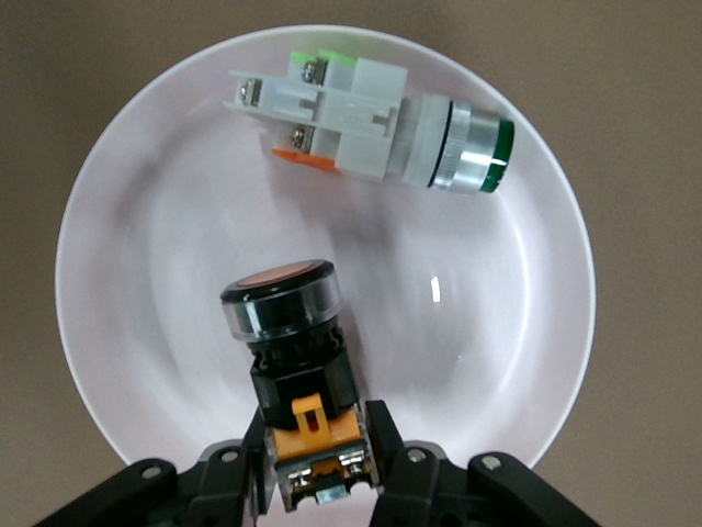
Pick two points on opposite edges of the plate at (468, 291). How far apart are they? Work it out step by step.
True span ≈ 17.7 cm
Edges: (59, 250), (588, 243)
Apparent span = sqrt((588 - 59)^2 + (250 - 243)^2) = 529 px
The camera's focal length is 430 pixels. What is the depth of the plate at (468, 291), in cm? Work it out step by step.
Depth = focal length * true span / apparent span = 430 * 17.7 / 529 = 14.4 cm
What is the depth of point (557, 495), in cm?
9.7
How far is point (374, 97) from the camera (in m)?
0.114
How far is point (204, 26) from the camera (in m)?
0.150
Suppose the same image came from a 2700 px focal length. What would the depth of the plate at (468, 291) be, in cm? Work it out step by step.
Depth = focal length * true span / apparent span = 2700 * 17.7 / 529 = 90.3 cm
